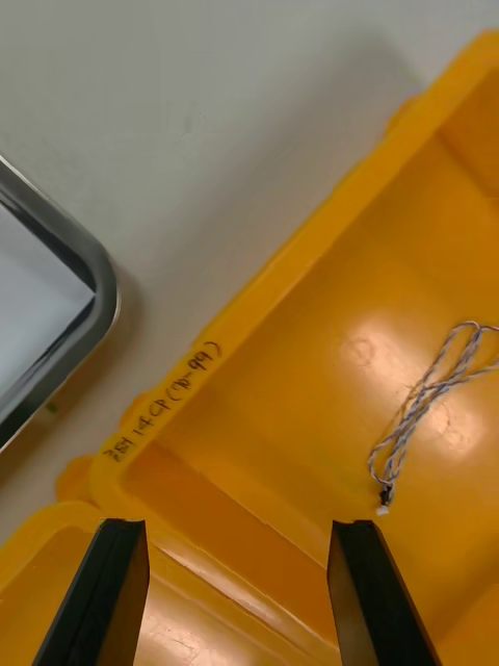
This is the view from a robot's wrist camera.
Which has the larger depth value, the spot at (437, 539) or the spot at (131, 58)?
spot at (437, 539)
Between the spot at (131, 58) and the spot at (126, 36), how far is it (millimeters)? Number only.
11
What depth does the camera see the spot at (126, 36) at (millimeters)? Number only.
226
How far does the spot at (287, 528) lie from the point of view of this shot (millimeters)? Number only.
296
